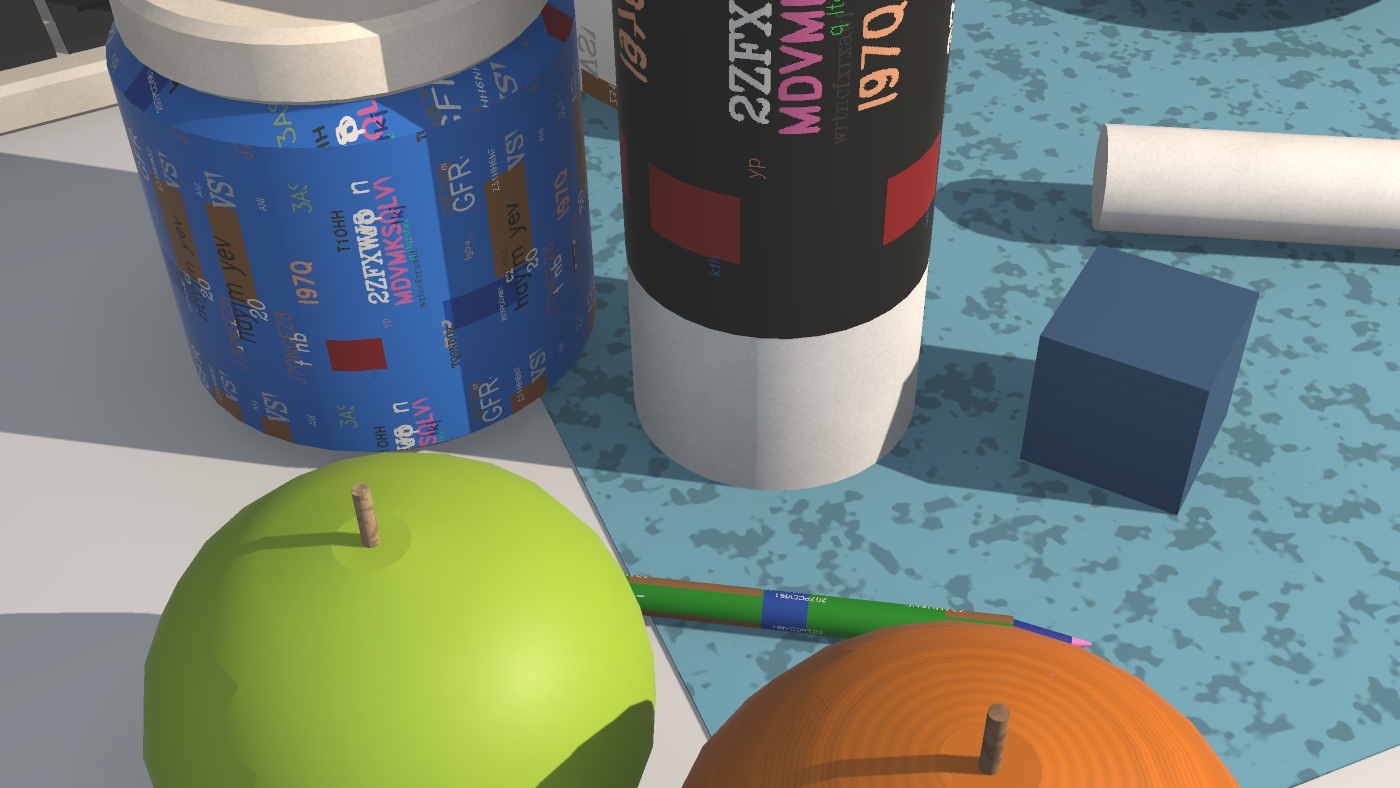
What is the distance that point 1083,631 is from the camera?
30.4cm

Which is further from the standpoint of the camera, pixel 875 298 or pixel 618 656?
pixel 875 298

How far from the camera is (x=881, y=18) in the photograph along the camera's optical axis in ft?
0.868

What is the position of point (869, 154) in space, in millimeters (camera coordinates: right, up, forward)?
(29, 41, 282)

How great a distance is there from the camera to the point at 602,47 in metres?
0.426

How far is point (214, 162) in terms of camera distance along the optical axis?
0.953ft

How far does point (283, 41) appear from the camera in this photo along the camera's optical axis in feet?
0.902

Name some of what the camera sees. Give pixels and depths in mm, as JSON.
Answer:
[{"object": "block", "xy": [1136, 376], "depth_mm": 309}]

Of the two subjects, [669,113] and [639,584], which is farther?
[639,584]

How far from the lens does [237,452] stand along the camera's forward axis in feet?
1.126

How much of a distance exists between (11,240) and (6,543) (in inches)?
4.09

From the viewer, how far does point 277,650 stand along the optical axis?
219 mm

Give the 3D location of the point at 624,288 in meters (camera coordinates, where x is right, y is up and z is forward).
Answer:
(-0.017, 0.024, 0.381)

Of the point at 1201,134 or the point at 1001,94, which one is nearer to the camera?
the point at 1201,134

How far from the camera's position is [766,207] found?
285mm

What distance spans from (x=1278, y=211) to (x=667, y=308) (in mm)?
153

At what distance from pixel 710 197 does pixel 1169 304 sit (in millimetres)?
98

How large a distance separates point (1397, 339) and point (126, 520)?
0.273 metres
